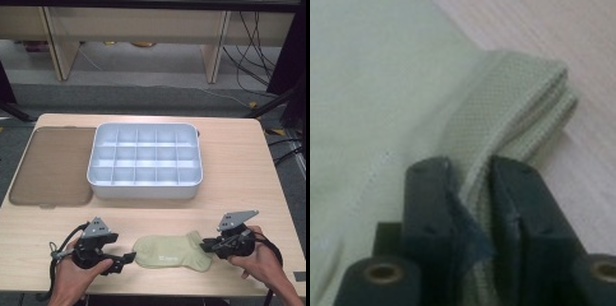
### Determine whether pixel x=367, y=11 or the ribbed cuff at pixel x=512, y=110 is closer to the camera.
the ribbed cuff at pixel x=512, y=110

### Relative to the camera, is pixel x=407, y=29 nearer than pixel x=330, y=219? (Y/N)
N

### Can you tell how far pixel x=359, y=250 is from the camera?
about 0.104 m

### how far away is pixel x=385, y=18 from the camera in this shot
about 0.156 m

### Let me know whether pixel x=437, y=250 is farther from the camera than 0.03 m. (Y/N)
Y

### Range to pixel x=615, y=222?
about 0.124 m

